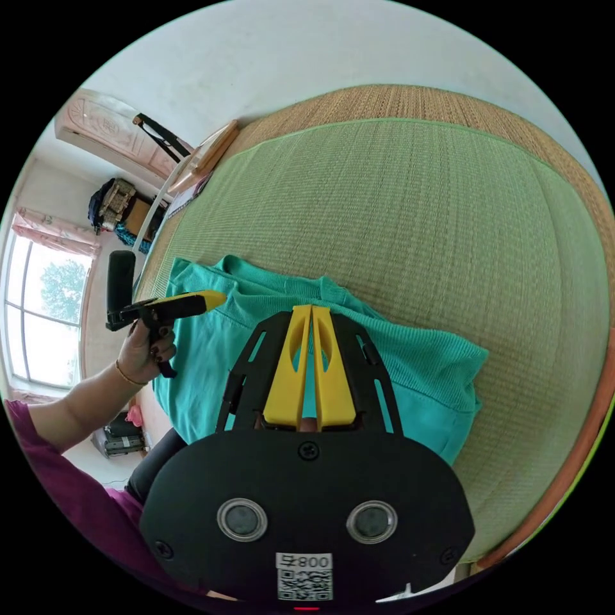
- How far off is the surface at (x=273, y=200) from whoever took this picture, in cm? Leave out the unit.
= 35.9
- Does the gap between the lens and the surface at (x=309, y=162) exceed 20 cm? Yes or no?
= yes
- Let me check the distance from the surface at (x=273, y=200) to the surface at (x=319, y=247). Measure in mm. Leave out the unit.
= 196
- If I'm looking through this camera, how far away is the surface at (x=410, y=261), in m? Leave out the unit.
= 0.213
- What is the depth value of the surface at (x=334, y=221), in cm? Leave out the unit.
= 27.8
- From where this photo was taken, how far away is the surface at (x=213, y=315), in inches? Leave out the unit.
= 13.9
